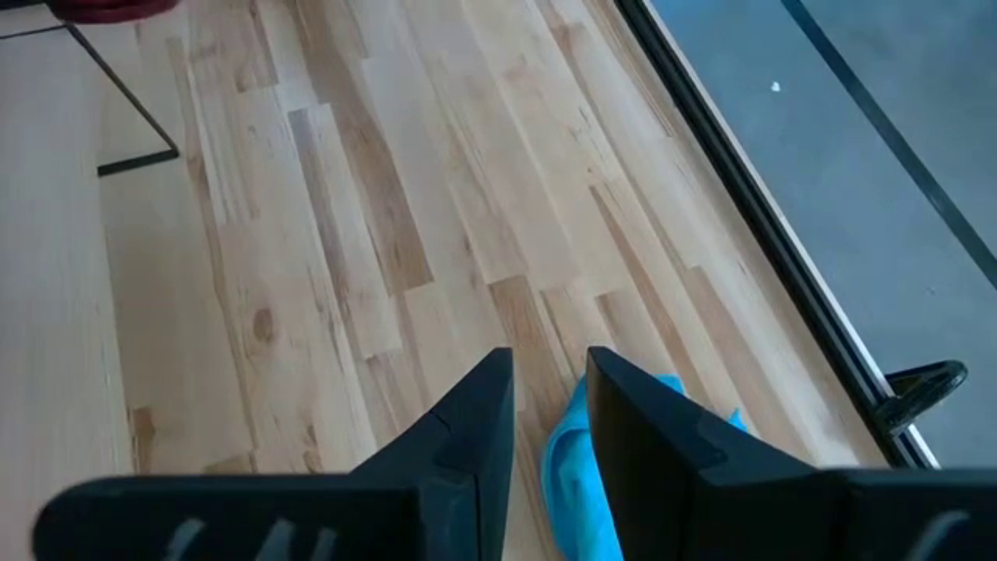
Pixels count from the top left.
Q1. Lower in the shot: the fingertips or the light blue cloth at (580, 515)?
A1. The light blue cloth at (580, 515).

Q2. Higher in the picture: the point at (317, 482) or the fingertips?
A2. The fingertips.

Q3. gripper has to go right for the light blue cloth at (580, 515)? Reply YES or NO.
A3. YES.

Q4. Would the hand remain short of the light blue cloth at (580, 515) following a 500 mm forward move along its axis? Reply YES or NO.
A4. NO.

